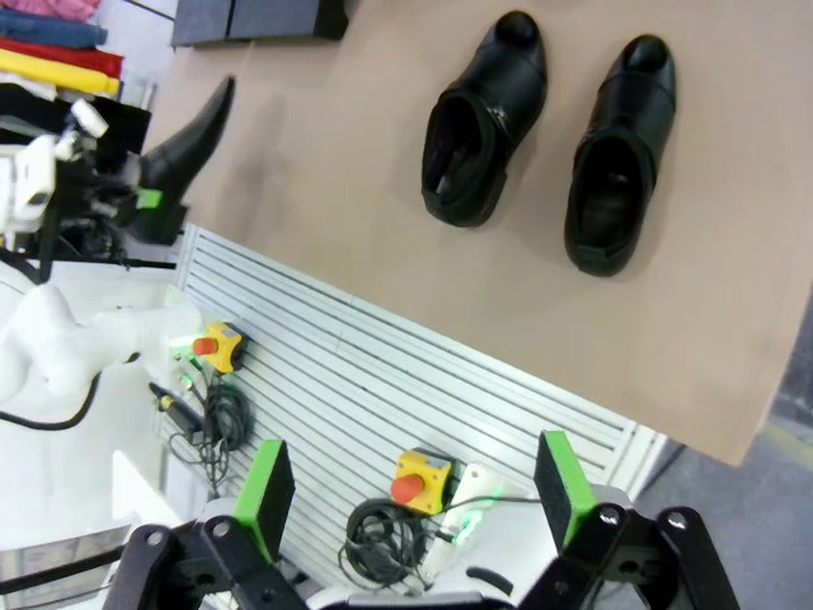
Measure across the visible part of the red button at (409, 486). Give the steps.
True size ≈ 4.9 cm
Edge pixels: (391, 496), (422, 480)
Size in the image = sqrt((422 - 391)^2 + (496 - 480)^2) = 35 px
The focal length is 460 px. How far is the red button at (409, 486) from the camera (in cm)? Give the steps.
Distance from the camera = focal length * true size / size in the image = 460 * 4.9 / 35 = 64.4 cm
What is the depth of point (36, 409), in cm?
113.7
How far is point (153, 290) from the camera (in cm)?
118.7
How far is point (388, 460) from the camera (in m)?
0.744
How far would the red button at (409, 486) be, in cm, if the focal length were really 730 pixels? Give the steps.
Distance from the camera = focal length * true size / size in the image = 730 * 4.9 / 35 = 102.2 cm
